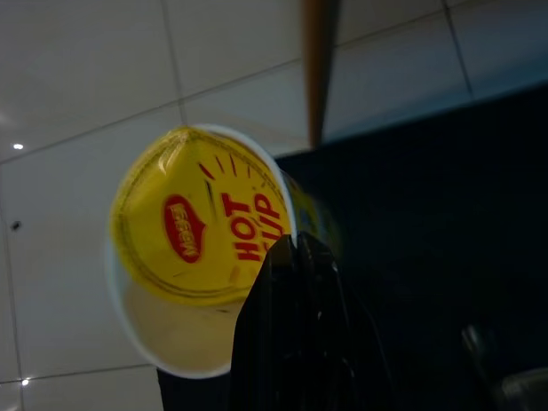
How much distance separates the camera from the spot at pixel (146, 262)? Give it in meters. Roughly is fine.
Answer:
Depth: 0.14 meters.
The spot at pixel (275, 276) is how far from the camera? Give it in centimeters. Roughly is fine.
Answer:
Approximately 8 centimeters.
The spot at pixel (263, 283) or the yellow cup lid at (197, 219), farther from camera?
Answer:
It's the yellow cup lid at (197, 219).
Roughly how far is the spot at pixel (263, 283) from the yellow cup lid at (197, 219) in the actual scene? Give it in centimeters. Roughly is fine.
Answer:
Looks like 7 centimeters.
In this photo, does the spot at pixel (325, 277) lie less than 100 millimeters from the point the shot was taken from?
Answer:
Yep
